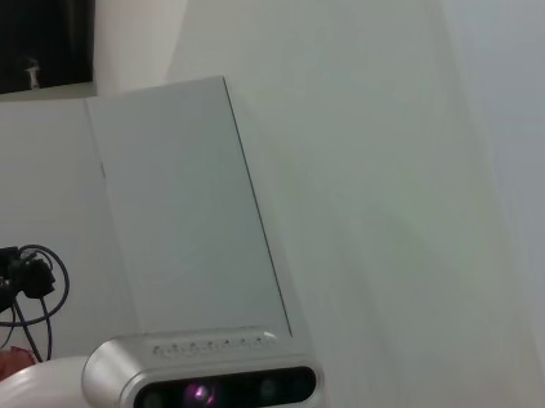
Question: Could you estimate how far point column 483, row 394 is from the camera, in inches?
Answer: Approximately 40.4 in.

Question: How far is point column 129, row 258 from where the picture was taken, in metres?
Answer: Somewhere near 1.682 m.

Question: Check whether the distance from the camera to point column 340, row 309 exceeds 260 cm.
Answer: nope

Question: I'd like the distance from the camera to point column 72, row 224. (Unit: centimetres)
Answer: About 167.8 cm from the camera.

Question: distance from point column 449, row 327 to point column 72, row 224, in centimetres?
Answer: roughly 90.2 cm

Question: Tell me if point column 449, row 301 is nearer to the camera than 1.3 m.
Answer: yep

